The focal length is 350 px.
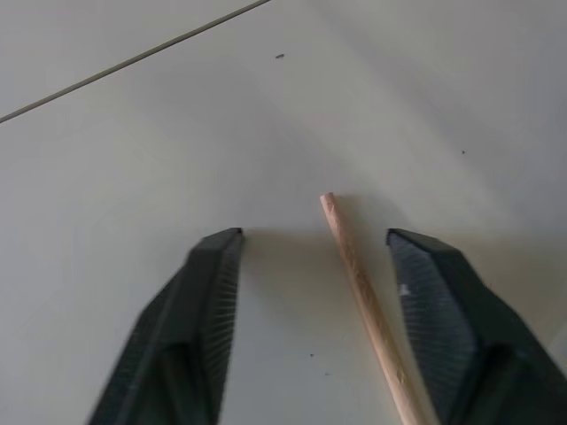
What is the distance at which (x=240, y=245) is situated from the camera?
0.102 m

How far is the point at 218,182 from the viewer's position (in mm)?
113

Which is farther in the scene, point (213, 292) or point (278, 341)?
point (278, 341)

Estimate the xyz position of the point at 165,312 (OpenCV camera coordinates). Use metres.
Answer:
(-0.022, 0.019, 0.066)

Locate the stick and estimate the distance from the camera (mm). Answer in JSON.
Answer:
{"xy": [363, 292], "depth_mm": 102}

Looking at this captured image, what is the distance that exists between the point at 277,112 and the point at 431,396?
0.313 feet

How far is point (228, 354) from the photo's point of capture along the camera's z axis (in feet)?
0.265

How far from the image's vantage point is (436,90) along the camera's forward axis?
12.7 centimetres

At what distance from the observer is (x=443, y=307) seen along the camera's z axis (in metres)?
0.069

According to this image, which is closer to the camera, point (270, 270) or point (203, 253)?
point (203, 253)

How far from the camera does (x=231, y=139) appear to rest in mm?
119

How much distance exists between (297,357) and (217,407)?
29 millimetres

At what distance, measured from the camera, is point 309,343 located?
9.8cm

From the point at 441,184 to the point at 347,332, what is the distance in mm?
59

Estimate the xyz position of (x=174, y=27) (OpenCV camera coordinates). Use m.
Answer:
(-0.042, -0.072, 0.134)

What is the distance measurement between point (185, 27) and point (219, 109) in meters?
0.040

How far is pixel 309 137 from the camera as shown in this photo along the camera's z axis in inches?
4.73

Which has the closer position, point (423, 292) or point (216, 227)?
point (423, 292)
